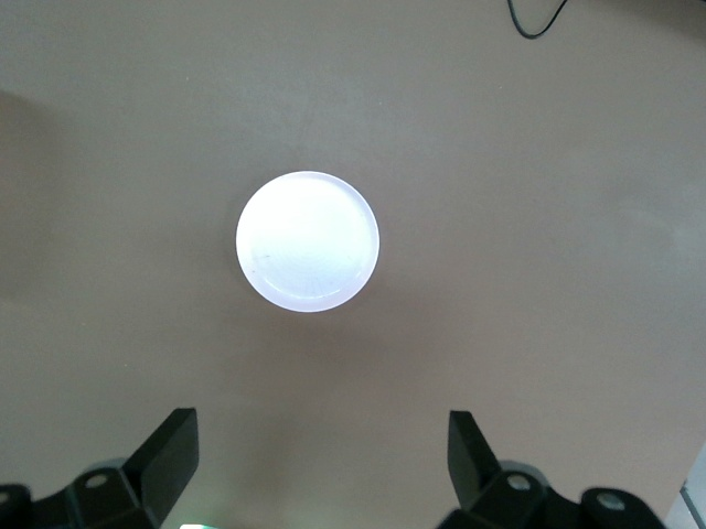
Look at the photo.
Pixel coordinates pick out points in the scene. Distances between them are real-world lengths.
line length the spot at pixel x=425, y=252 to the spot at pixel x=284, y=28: 34 cm
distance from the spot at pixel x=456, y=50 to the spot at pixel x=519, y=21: 9 cm
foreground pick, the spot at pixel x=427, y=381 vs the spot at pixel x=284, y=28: the spot at pixel x=284, y=28
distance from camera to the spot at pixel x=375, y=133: 56 cm
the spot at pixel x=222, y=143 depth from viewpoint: 55 cm
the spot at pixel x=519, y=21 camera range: 55 cm
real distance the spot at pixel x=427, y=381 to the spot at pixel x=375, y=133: 36 cm
